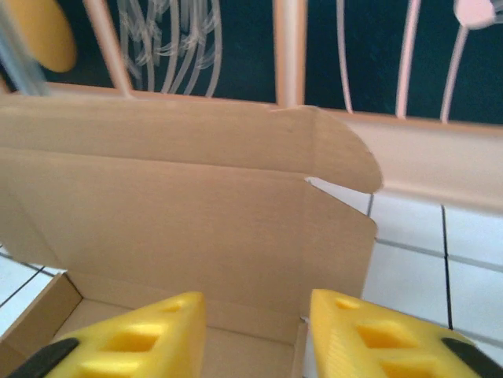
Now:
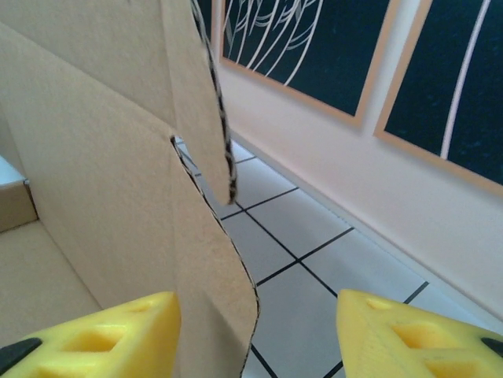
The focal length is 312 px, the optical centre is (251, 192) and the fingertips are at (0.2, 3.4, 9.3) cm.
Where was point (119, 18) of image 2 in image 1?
[277, 138]
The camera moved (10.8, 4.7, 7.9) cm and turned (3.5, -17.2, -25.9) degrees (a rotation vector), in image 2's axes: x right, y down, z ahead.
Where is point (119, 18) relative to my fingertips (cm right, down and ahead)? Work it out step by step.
In image 1: (277, 138)
Lens distortion: small
Corrected for the turn = (277, 138) rotated by (-3.5, 17.2, 25.9) degrees = (392, 193)
Shift in x = 392 - 119 = 273 px
Pixels from centre = 392 - 251 = 141 px
Depth = (focal length × move right - pixels from centre × move ahead) / shift = (312 × 10.8 - 141 × 7.9) / 273 = (3369.6 - 1113.9) / 273 = 2255.7 / 273 = 8.3 cm
Right of the camera = (x - centre x) × depth / focal length = (119 - 251) × 8.3 / 312 = -3.5 cm
Down from the camera = (y - centre y) × depth / focal length = (18 - 192) × 8.3 / 312 = -4.6 cm
Offset = (right, down, depth) - fingertips = (-3.5, -4.6, 8.3) - (0.2, 3.4, 9.3) = (-3.7, -8.0, -1.0) cm
Between the fingers? no
